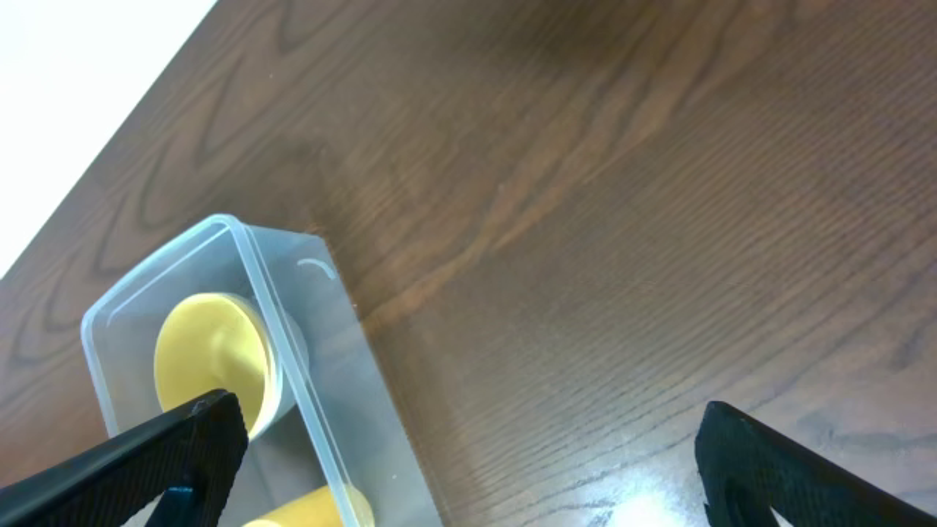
Q1. Tell me the sideways distance I'd have to cover to line up with the yellow bowl @ (213, 349). (in cm) Return JSON. Positive means right.
A1. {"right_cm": -19.6}

Q2. Tell me the sideways distance I'd have to cover to line up with the container @ (183, 270). (in cm) Return JSON. Count right as positive.
A2. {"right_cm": -20.1}

Q3. how far forward must the claw go to be level with the yellow bowl @ (213, 349)
(in cm) Return JSON.
A3. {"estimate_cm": 23.1}

Q4. gripper pushed 18 centimetres where it points... still short of the container @ (183, 270)? Return JSON.
A4. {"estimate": true}

